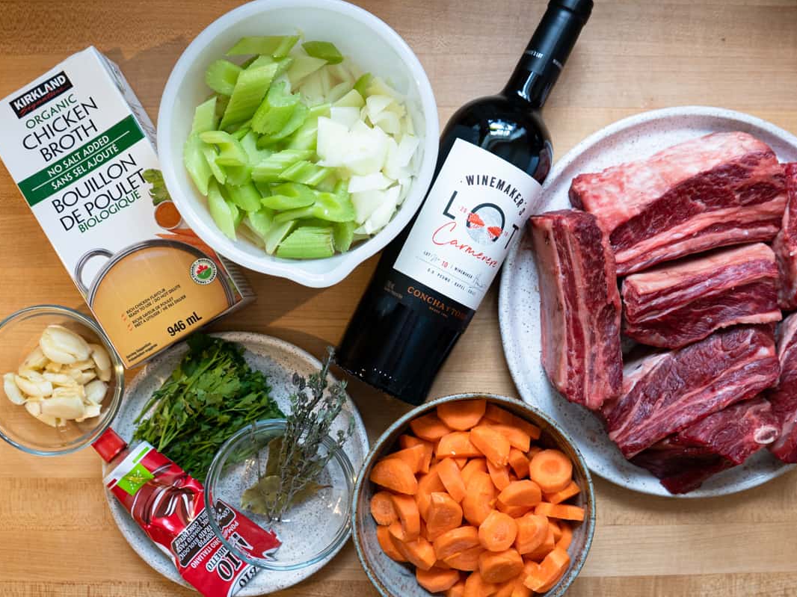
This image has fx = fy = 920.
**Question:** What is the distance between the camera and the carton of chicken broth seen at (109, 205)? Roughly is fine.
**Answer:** 57 cm

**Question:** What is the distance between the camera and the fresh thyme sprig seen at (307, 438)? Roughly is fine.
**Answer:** 55 cm

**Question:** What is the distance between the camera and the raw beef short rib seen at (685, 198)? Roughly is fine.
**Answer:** 58 cm

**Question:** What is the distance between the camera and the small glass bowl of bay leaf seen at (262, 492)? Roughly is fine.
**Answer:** 59 cm

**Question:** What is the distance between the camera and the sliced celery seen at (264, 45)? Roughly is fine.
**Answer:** 54 cm

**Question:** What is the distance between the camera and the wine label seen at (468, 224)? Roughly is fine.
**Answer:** 55 cm

